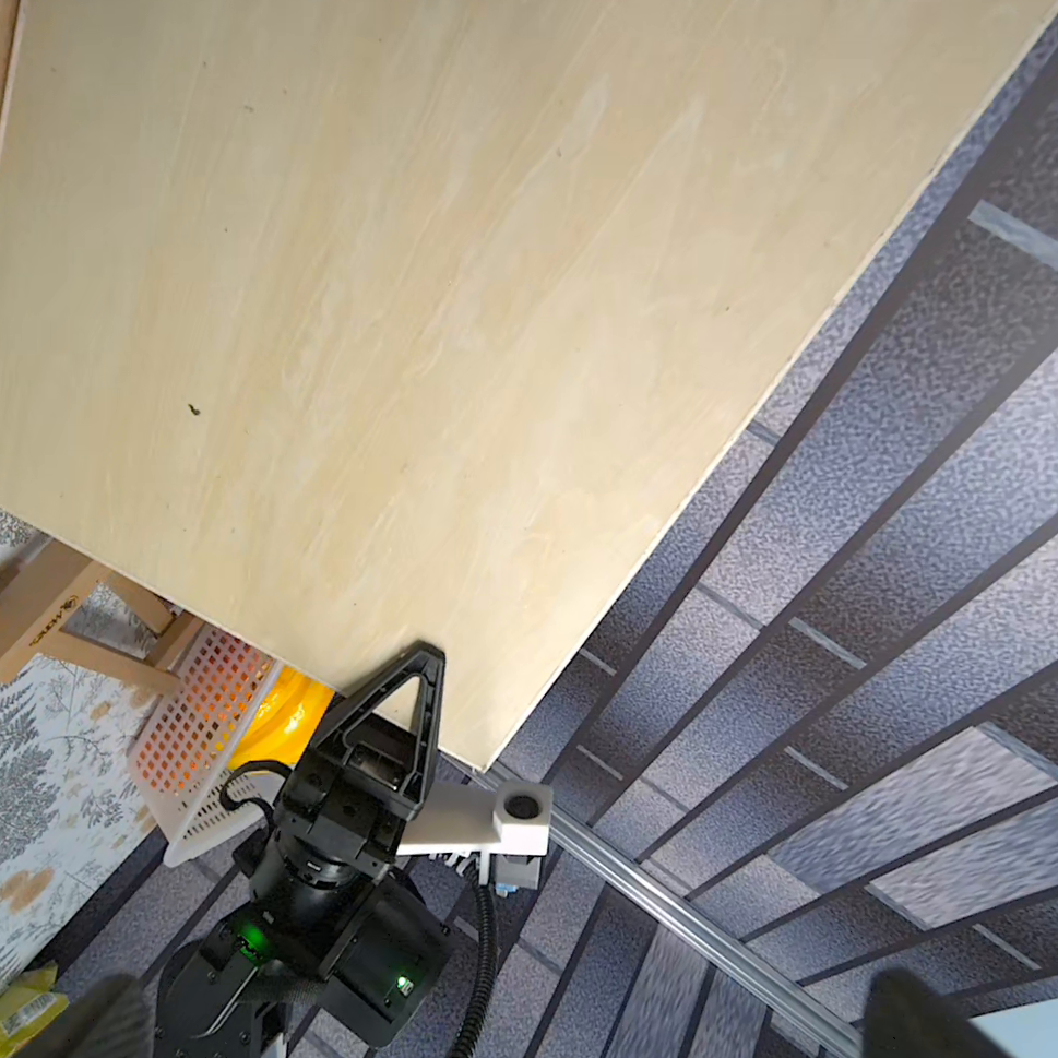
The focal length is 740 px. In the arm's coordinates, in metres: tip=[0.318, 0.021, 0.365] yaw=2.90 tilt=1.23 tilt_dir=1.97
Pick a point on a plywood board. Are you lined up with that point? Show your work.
Plywood board: pixel (439, 212)
Where the gripper would land, going straight down: left of the image
Error right in the image ≈ 0.173 m
Error up in the image ≈ -0.125 m
Image right, in the arm's axes = (cos(yaw), sin(yaw)) = (cos(2.90), sin(2.90)) = (-0.971, 0.239)
Image up, in the arm's axes = (-sin(yaw), cos(yaw)) = (-0.239, -0.971)
Move = error right × image right + error up × image up = 0.173 × (-0.971, 0.239) + (-0.125) × (-0.239, -0.971) = (-0.138, 0.163) m
Goal = tip + move = (0.318, 0.021) + (-0.138, 0.163) = (0.180, 0.184) m
Distance to move = √((-0.138)² + 0.163²) = 0.214 m
Lined up (within 0.02 m)? 0.214 ≥ 0.02, so no
